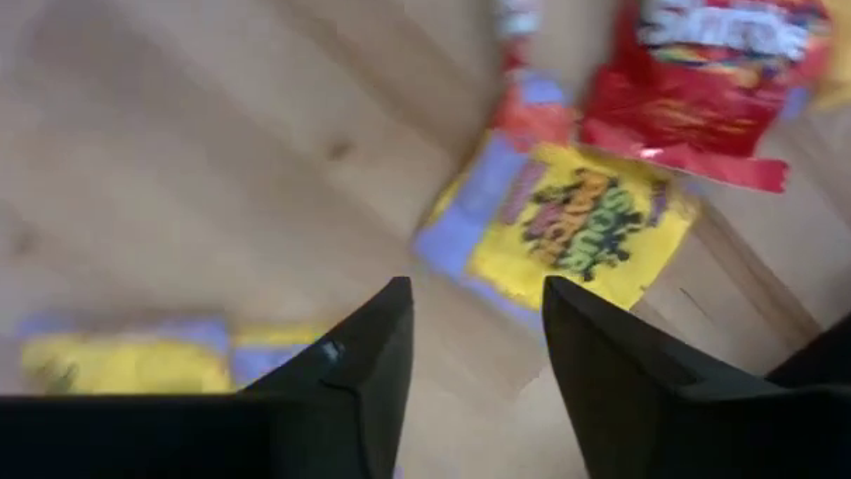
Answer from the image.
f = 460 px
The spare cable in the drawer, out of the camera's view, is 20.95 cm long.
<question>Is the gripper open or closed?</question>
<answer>It's open</answer>
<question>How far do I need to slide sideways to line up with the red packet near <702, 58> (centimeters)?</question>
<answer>right by 6.5</answer>
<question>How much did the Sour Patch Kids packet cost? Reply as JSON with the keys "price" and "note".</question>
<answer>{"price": null, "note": "The photo doesn't show what the packet cost."}</answer>
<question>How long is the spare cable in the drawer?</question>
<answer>20.95 cm</answer>
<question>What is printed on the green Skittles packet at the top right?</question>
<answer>The Skittles packet at the top right is red, not green, and it has the Skittles name in white letters.</answer>
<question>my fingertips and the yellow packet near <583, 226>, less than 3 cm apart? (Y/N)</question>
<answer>N</answer>
